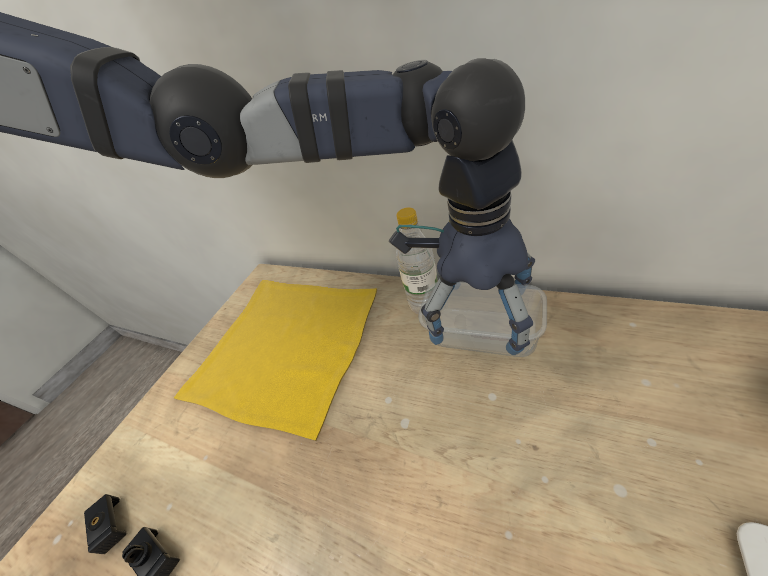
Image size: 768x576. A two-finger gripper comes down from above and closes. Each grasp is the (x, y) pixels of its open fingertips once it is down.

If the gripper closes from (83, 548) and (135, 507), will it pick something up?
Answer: Yes

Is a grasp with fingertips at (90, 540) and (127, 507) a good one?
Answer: Yes

